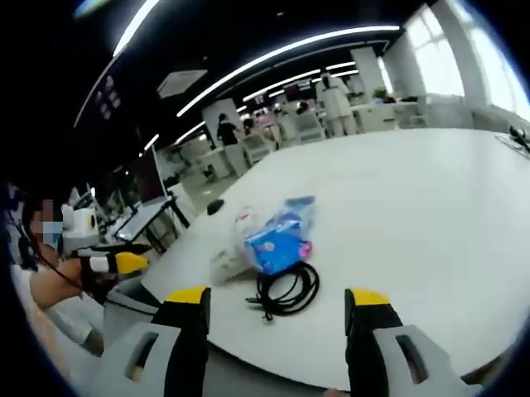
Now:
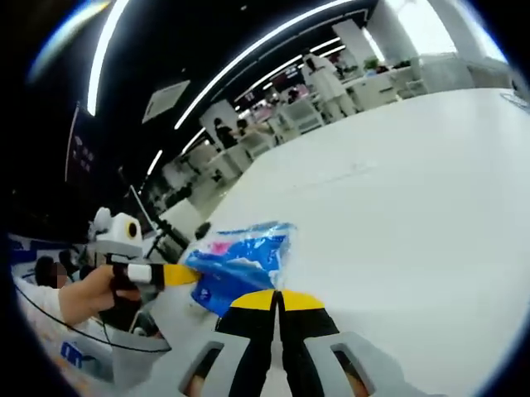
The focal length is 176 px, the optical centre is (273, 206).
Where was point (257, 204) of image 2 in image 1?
[280, 187]
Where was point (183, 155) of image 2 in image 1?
[176, 145]
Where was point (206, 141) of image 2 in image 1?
[202, 136]
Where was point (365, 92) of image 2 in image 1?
[369, 118]
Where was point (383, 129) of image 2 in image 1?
[392, 147]
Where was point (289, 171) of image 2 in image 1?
[308, 166]
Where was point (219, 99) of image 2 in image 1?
[224, 97]
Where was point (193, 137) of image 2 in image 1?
[191, 129]
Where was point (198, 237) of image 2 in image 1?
[210, 211]
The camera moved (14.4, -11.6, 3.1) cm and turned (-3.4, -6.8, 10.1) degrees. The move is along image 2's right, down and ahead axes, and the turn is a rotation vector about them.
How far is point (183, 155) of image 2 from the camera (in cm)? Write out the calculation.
In image 1: (176, 145)
Lens distortion: too large to triangulate
Depth ≈ 489.5 cm
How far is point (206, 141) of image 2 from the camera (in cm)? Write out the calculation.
In image 1: (202, 136)
Lens distortion: too large to triangulate
Depth ≈ 500.8 cm
